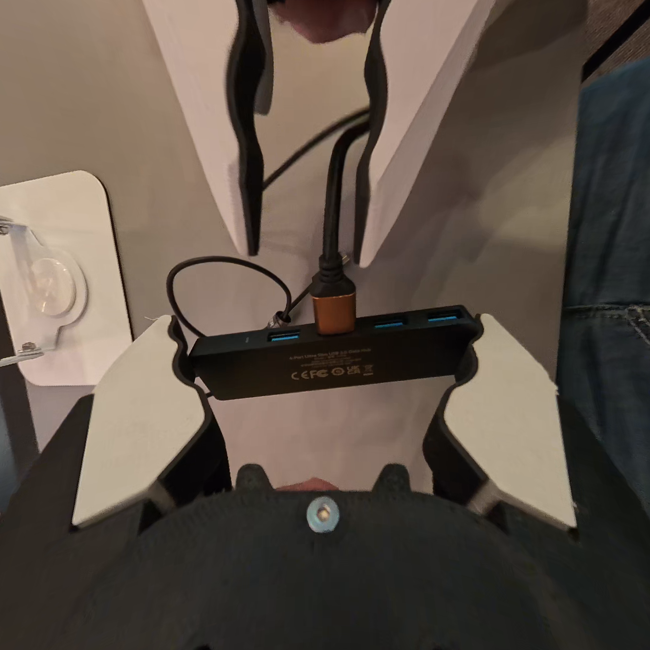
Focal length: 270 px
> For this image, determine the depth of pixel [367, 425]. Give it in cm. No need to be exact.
Its depth is about 26 centimeters.
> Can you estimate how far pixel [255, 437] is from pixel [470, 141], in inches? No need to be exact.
I get 13 inches.
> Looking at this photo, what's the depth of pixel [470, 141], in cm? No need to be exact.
Depth: 21 centimeters.
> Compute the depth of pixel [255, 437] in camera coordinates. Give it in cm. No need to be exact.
29 centimeters from the camera.
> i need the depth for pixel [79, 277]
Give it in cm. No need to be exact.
I'd estimate 29 centimeters.
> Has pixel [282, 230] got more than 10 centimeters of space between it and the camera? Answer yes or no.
yes
